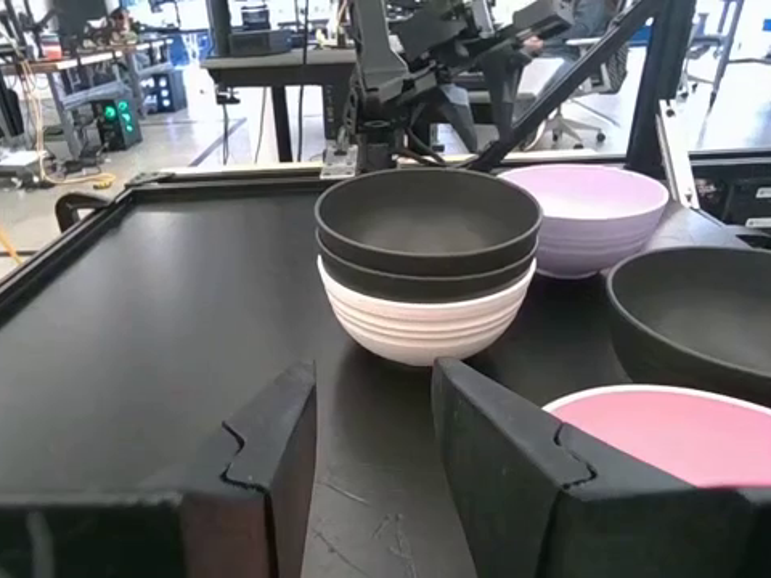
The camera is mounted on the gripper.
Along where the gripper points, the separation between its tips and the white bowl at 421,313 is 0.187 m.
